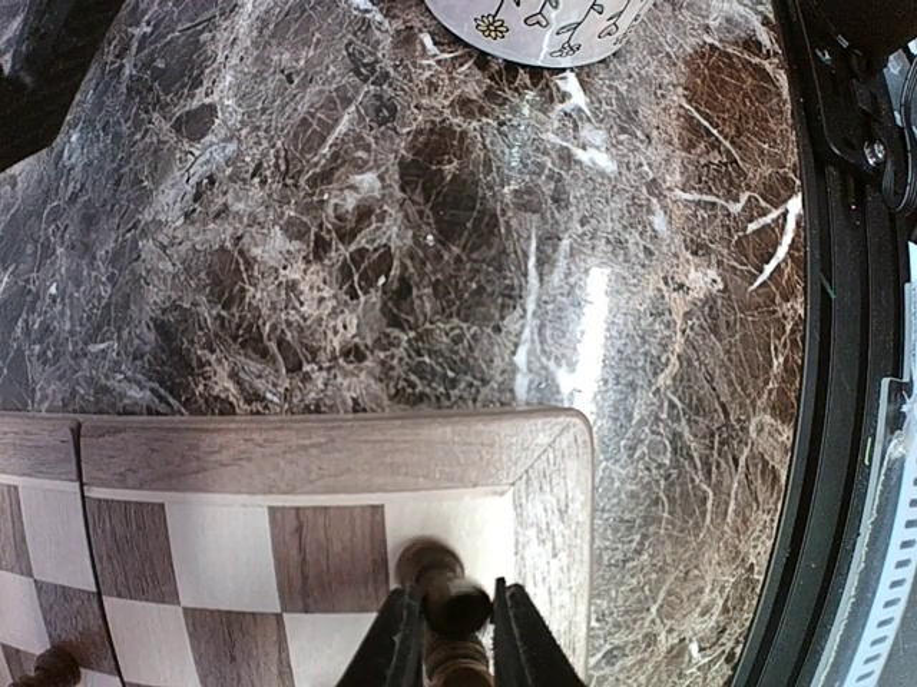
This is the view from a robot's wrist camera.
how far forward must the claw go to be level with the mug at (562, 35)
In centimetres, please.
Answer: 9.9
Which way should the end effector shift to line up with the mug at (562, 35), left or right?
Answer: right
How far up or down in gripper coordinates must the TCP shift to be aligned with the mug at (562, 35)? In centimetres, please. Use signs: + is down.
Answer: -12.4
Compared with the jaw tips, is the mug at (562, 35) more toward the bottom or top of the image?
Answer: top
